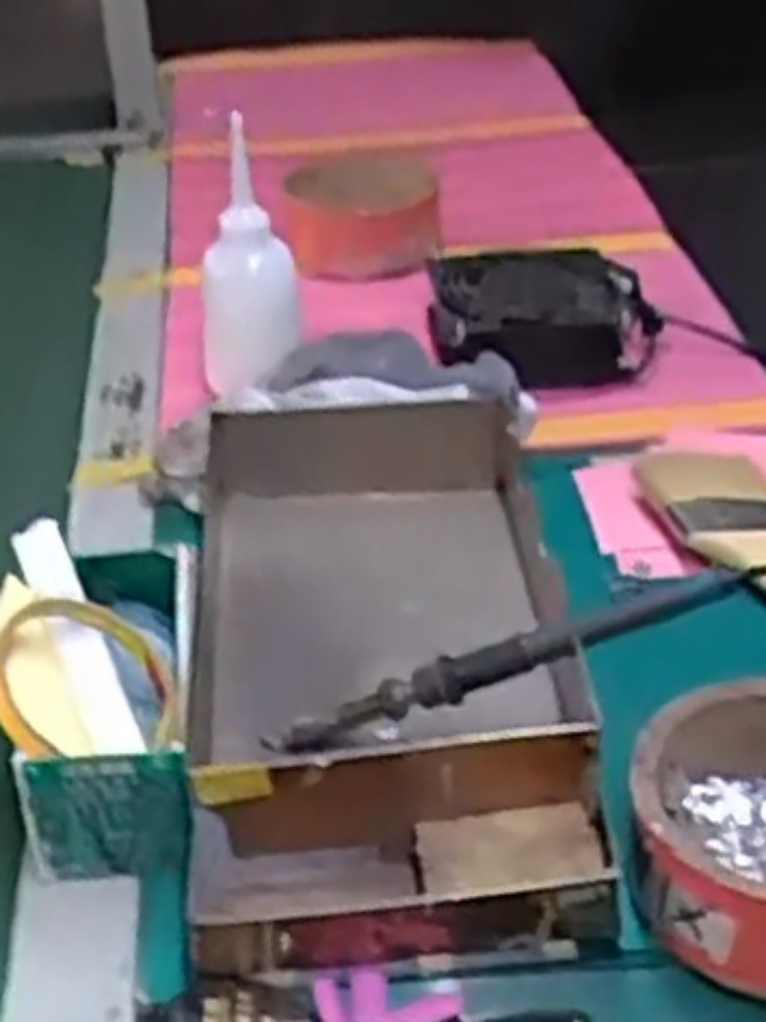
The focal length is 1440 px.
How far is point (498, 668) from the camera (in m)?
0.609
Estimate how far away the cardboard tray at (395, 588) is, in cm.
65.9
